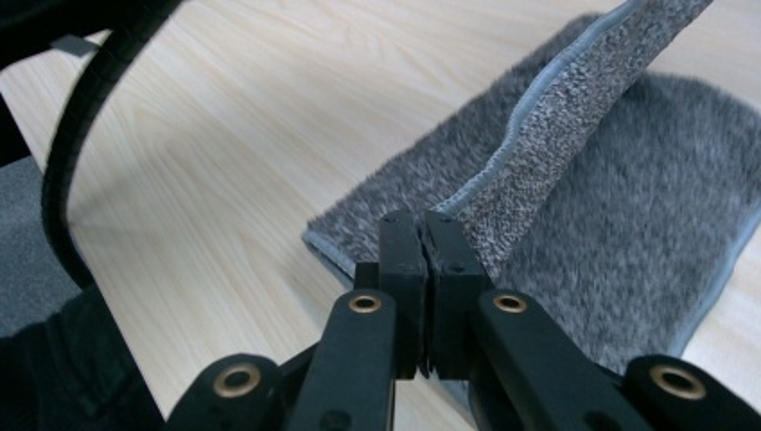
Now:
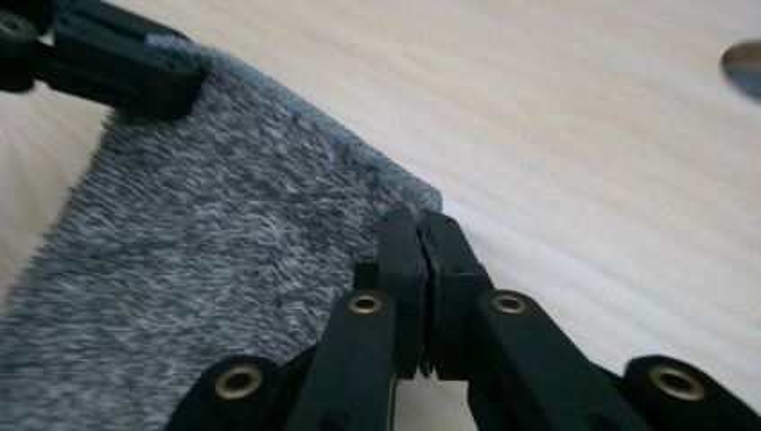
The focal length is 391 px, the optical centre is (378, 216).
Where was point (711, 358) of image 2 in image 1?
out of view
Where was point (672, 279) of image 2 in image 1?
out of view
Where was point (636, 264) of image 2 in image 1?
out of view
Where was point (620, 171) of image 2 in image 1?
out of view
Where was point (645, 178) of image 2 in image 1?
out of view
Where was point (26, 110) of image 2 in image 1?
[400, 31]
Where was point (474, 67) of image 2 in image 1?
[740, 37]
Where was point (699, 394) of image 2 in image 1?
on the gripper
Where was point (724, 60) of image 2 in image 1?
out of view
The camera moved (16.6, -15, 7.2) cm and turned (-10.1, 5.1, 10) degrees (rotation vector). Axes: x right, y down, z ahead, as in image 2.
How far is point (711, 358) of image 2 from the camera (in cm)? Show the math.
Match in image 1: out of view, so can't triangulate
Estimated depth ≈ 14.1 cm
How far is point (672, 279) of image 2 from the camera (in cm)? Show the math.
Match in image 1: out of view, so can't triangulate
Estimated depth ≈ 15.5 cm
